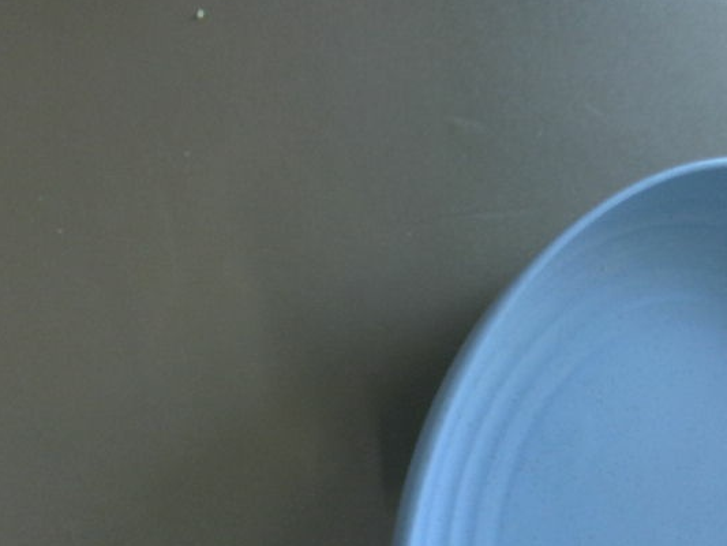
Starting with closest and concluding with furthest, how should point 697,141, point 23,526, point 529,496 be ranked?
1. point 23,526
2. point 529,496
3. point 697,141

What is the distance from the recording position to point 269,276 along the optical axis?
175 millimetres

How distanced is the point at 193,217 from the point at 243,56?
0.046 metres

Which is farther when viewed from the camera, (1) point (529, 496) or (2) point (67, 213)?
(1) point (529, 496)

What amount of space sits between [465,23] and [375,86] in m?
0.035

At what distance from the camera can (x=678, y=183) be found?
0.191m

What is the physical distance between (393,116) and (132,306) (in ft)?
0.295

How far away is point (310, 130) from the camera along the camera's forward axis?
0.583ft

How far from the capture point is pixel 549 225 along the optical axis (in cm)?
19.6

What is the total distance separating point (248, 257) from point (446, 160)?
0.212 feet

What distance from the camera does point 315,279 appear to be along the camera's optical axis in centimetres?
17.8

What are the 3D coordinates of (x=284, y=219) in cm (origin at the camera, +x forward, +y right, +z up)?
(17.6, -2.2, 1.5)

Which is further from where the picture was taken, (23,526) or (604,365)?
(604,365)

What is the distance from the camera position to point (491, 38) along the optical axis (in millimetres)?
192

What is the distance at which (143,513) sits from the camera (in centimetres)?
16.6

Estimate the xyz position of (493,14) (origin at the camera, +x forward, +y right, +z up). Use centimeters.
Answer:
(19.2, 3.9, 7.8)

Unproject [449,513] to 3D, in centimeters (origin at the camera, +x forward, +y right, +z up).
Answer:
(17.5, 2.3, -6.6)

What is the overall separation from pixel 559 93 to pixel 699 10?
0.200 ft

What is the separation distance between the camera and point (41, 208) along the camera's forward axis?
16.0cm

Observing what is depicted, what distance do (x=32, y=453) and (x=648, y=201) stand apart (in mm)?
184

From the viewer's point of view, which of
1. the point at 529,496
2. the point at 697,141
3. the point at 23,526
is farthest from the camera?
the point at 697,141

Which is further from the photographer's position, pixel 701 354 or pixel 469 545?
pixel 701 354

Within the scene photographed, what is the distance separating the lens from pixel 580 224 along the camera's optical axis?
0.184 meters
